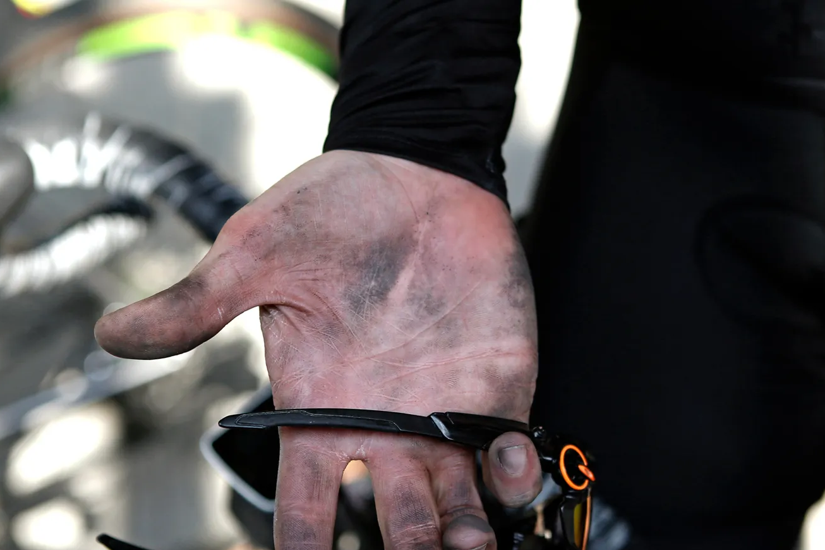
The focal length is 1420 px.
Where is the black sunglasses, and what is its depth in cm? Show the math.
Location: (518, 535)
Opposite edges: (101, 542), (587, 527)
Size in pixels = √((587 − 101)² + (542 − 527)²) = 486 px
Real size ≈ 16.0 cm
Distance = focal length × real size / size in pixels = 1420 × 16.0 / 486 = 46.7 cm
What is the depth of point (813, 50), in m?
0.48
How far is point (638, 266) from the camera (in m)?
0.55
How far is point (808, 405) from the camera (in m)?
0.55
